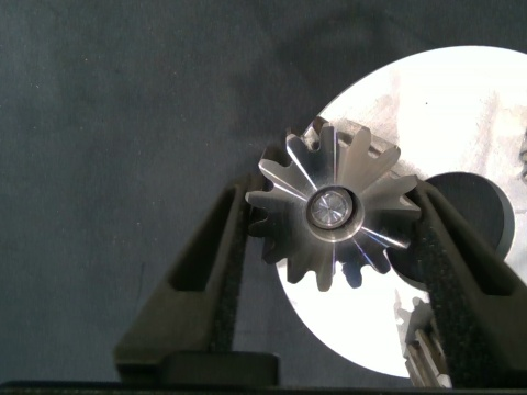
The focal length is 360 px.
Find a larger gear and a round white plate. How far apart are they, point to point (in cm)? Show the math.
Larger gear: at (332, 209), depth ~ 10.7 cm
Round white plate: at (463, 121), depth ~ 12.9 cm
Difference across the image ~ 5.9 cm
Depth difference = 12.9 - 10.7 = 2.2 cm
Distance = sqrt(difference across the image**2 + depth difference**2) = sqrt(5.9**2 + 2.2**2) = 6.3 cm
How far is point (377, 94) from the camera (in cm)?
12.4
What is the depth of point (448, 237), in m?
0.093
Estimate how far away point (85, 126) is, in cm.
13.3
